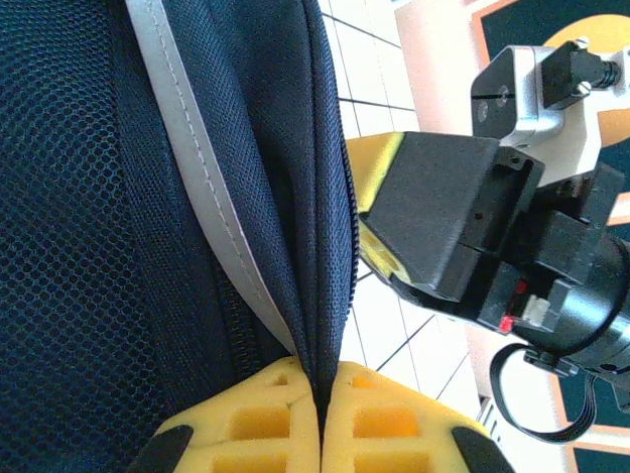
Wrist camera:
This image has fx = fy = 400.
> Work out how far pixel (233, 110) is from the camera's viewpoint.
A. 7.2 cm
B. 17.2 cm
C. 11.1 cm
C
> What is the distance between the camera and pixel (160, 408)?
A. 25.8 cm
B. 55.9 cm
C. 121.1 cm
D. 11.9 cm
D
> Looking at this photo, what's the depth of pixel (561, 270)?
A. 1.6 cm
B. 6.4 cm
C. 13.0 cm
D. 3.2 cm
C
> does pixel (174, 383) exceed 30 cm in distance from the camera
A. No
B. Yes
A
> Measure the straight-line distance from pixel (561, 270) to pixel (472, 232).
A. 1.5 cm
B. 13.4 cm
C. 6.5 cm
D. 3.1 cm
D
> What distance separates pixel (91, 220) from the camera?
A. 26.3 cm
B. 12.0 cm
B
